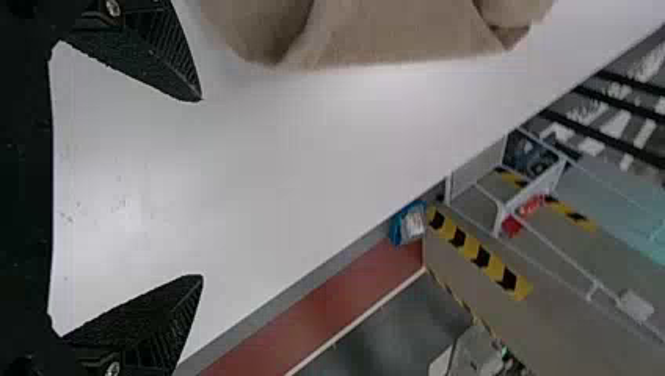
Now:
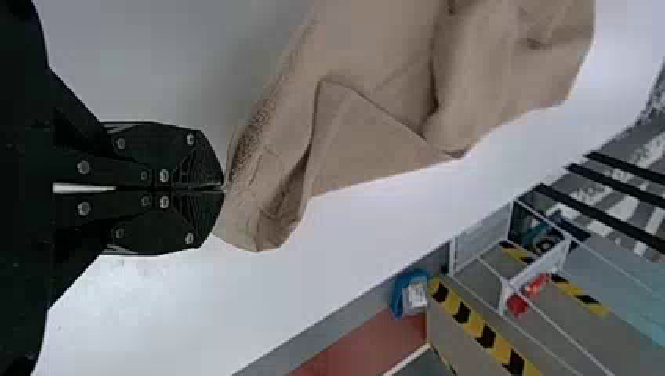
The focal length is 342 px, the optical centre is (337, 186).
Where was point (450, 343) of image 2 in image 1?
[446, 266]
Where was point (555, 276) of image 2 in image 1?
[549, 197]
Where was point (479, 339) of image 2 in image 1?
[474, 260]
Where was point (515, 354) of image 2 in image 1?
[508, 271]
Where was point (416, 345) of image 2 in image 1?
[413, 270]
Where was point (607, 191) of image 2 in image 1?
[602, 108]
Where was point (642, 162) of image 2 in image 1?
[641, 75]
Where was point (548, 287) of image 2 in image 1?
[541, 208]
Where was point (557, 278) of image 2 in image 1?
[550, 199]
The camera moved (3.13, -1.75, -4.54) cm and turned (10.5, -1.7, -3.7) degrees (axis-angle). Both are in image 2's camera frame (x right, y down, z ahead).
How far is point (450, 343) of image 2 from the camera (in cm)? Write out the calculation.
Same point in image 1: (446, 266)
Lens distortion: small
Without the rotation = (446, 266) rotated by (-10.5, 1.7, 3.7) degrees = (457, 345)
Parallax in x = 457 - 450 = 7 px, too small to triangulate
Depth ≈ 236.2 cm
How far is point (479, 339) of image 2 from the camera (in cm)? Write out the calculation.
Same point in image 1: (474, 260)
Lens distortion: small
Without the rotation = (474, 260) rotated by (-10.5, 1.7, 3.7) degrees = (487, 341)
Parallax in x = 487 - 479 = 8 px, too small to triangulate
Depth ≈ 199.8 cm
